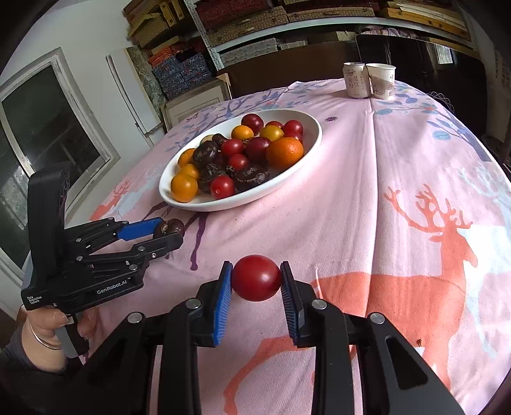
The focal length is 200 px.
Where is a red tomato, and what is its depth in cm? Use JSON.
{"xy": [256, 278], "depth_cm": 11.1}
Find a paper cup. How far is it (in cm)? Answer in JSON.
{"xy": [382, 74], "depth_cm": 27.9}
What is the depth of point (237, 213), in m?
0.224
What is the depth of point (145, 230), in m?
0.202
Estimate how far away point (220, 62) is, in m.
1.041
